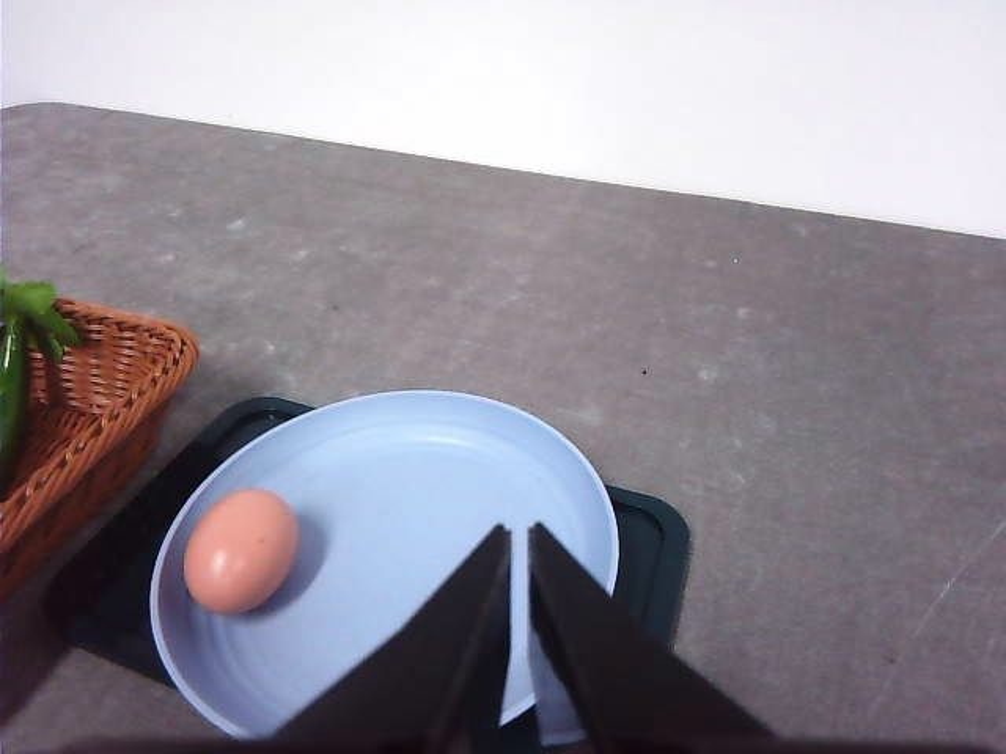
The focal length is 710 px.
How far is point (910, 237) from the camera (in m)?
0.619
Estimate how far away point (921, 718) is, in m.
0.288
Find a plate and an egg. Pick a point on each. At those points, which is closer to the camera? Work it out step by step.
Plate: pixel (458, 473), depth ≈ 37.3 cm
Egg: pixel (241, 550), depth ≈ 29.0 cm
Comparison: 29.0 < 37.3
Closer to the camera: egg
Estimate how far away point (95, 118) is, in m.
0.814
